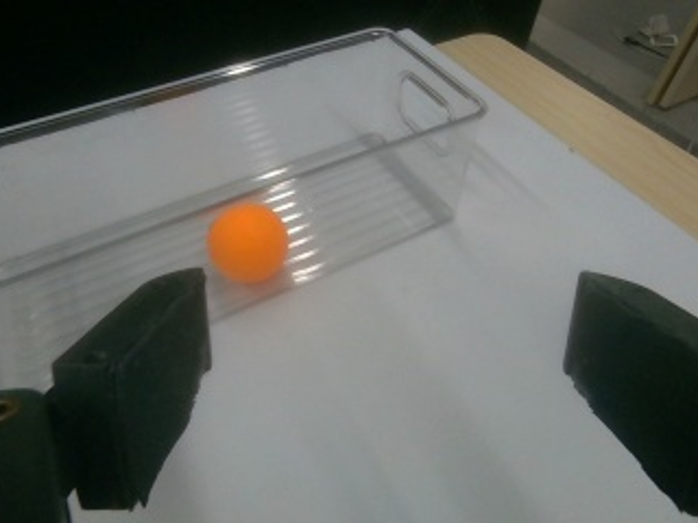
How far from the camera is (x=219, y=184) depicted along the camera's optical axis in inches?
11.60

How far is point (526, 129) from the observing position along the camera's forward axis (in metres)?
0.334

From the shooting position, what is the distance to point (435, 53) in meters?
0.400

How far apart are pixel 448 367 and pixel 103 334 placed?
179mm

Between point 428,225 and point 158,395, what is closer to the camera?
point 158,395

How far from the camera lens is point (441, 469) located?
194mm

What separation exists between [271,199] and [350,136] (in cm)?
13.8

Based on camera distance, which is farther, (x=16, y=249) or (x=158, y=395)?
(x=16, y=249)

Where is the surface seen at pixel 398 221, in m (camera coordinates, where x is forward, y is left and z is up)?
(0.258, -0.027, 0.022)

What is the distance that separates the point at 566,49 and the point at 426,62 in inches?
68.76

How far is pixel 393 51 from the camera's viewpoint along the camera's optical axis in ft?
0.894

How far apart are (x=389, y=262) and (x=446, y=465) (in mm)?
107

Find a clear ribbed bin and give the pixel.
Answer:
[14, 164]

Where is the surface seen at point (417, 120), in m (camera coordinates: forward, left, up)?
(0.283, -0.041, 0.084)

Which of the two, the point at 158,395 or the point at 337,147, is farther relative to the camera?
the point at 337,147

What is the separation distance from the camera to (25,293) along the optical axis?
16.9 centimetres

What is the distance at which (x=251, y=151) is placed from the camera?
29.0 cm

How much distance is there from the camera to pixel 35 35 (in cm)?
75.4
